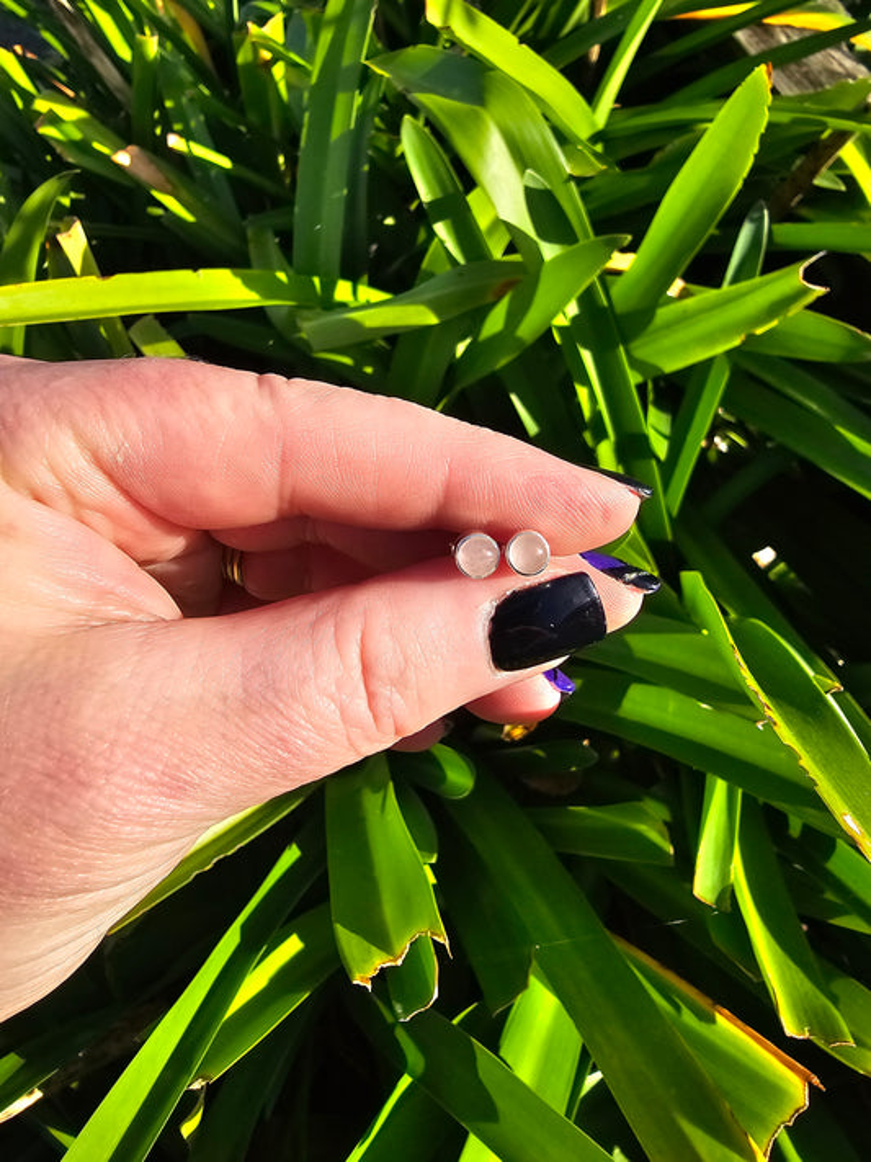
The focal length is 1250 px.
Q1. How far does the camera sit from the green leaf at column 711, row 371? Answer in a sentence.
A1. The z-distance from the camera to the green leaf at column 711, row 371 is 11.4 inches.

